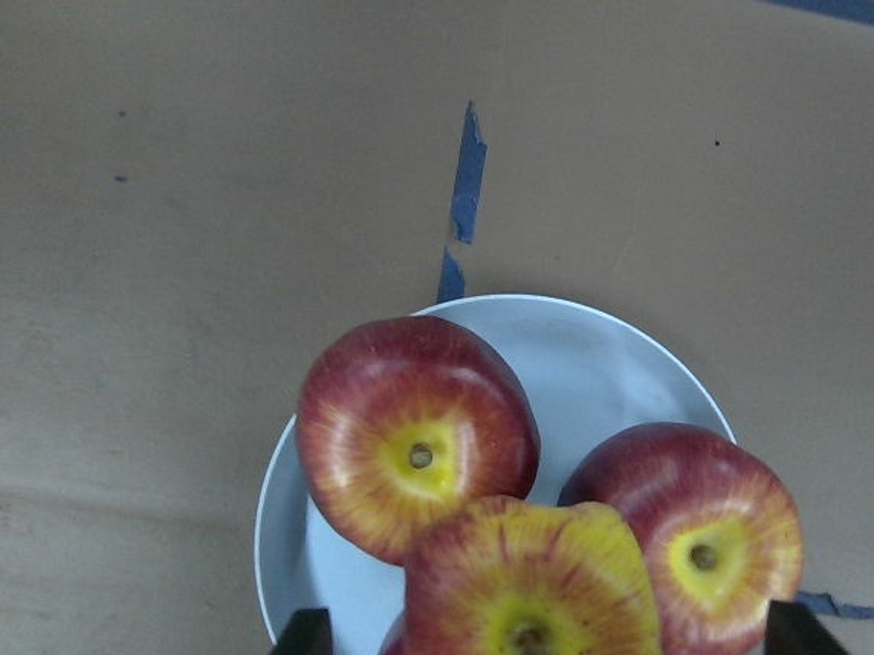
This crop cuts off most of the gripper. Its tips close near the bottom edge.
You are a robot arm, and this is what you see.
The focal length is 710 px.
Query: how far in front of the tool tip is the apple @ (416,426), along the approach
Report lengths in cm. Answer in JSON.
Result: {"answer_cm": 4.2}
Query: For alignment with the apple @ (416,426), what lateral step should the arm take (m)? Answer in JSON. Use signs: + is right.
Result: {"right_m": -0.034}
